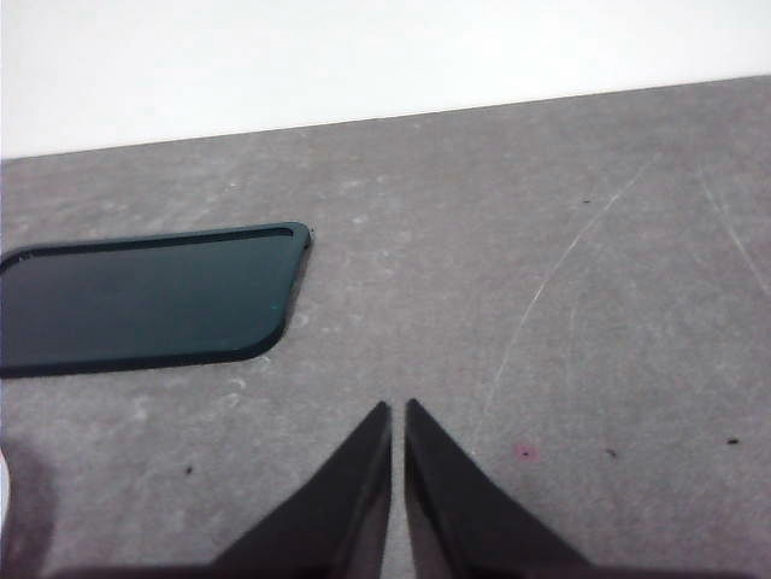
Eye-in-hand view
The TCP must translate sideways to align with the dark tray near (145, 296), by 0.180m left.
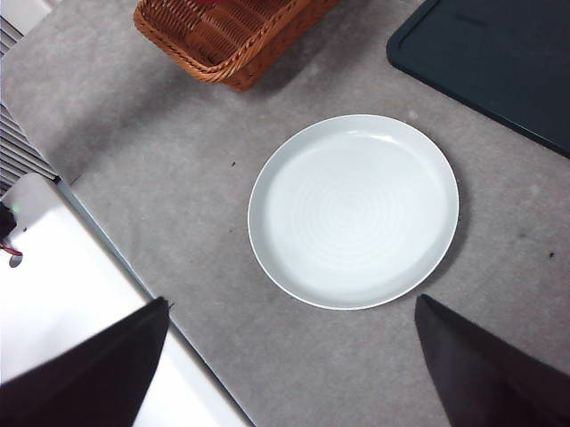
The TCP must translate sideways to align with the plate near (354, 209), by 0.056m right.
